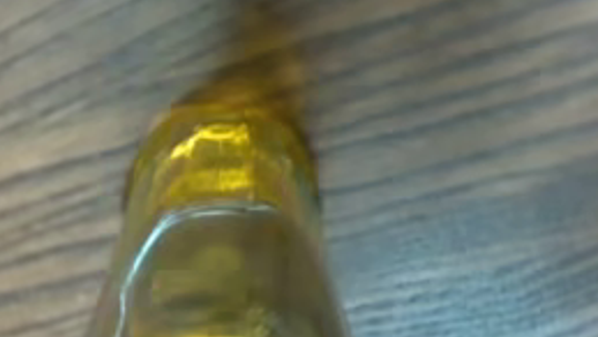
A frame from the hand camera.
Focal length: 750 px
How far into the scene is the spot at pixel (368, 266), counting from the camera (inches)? It's 7.4 inches away.
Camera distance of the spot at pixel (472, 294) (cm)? Depth: 18.8 centimetres.
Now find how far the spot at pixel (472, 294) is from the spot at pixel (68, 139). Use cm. Best guess: 10.7 centimetres.
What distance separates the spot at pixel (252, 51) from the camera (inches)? Close to 6.8 inches.
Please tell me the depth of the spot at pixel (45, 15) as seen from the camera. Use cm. 17.2 centimetres.
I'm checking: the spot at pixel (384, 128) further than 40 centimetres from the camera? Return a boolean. false
